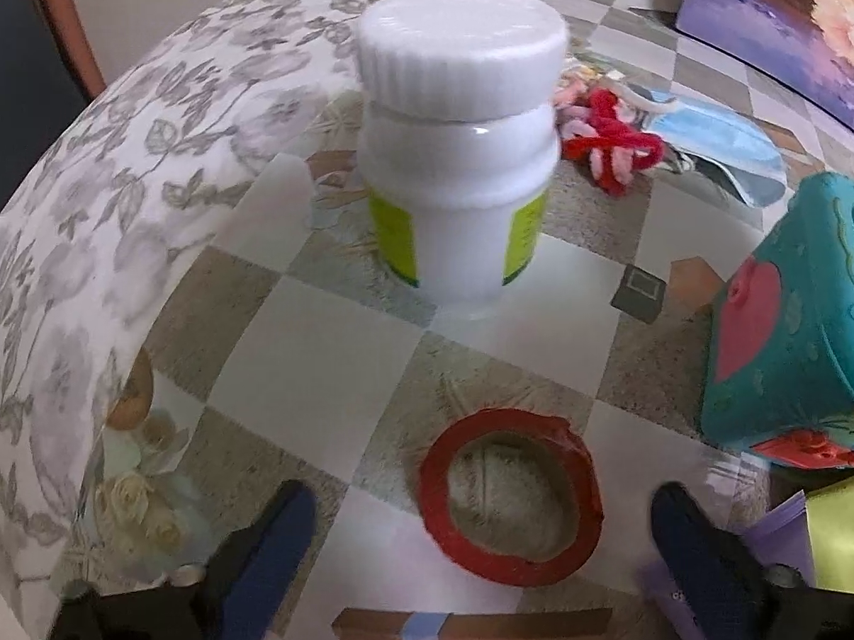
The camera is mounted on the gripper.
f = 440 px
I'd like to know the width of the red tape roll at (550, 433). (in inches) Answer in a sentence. To grasp the red tape roll at (550, 433), the gripper must open about 2.1 inches.
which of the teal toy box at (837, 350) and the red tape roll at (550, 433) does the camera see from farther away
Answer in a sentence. In terms of distance to the camera, between the teal toy box at (837, 350) and the red tape roll at (550, 433) the larger belongs to the red tape roll.
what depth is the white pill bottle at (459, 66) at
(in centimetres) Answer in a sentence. The camera sees the white pill bottle at (459, 66) at a depth of 7.0 centimetres.
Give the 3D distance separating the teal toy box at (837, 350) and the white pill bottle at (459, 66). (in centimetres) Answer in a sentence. The segment joining the teal toy box at (837, 350) and the white pill bottle at (459, 66) has a length of 10.3 centimetres.
